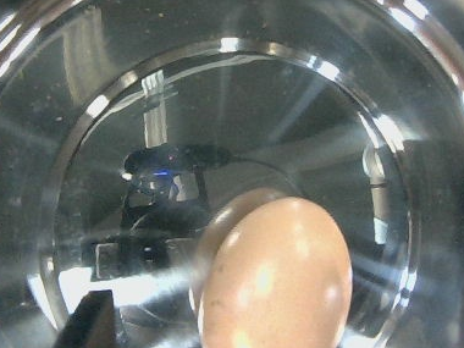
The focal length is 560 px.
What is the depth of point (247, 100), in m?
0.20
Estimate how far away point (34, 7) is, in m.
0.16
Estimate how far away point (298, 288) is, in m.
0.17
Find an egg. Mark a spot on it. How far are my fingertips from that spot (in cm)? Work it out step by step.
Where the fingertips would meet: pixel (283, 301), depth ≈ 16.0 cm
Egg: pixel (276, 292), depth ≈ 16.3 cm
Forward = object depth − fingertip depth = 16.3 − 16.0 = 0.3 cm
Right of the fingertips ≈ -0.2 cm
Down from the fingertips ≈ -0.1 cm
Total distance = √(forward² + right² + down²) = √(0.3² + (-0.2)² + (-0.1)²) = 0.4 cm
